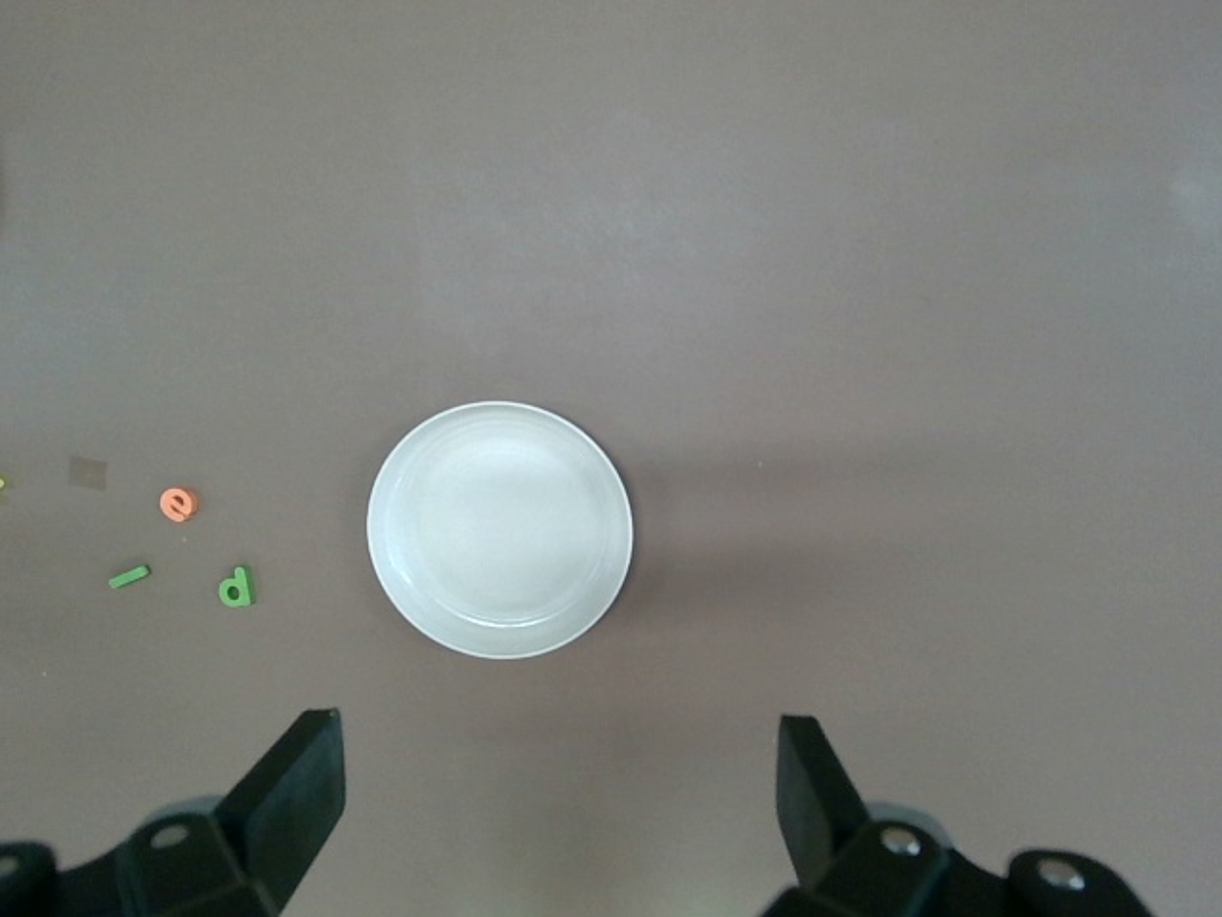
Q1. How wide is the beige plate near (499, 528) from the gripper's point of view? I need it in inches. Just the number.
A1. 7.9

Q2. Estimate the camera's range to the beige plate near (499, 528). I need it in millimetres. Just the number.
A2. 571

